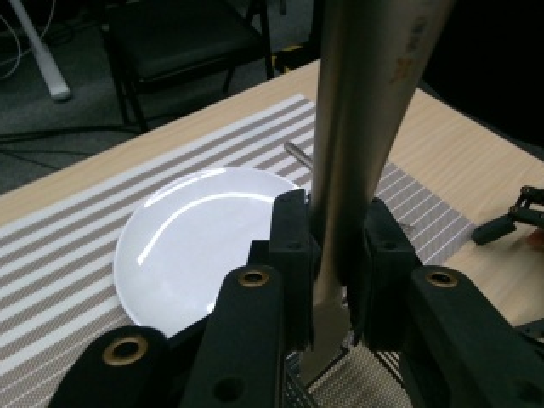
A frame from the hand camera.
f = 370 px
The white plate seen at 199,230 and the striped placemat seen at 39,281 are 6 in apart.
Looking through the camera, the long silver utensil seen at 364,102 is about 2 in away.
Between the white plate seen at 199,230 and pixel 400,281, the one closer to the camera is pixel 400,281.
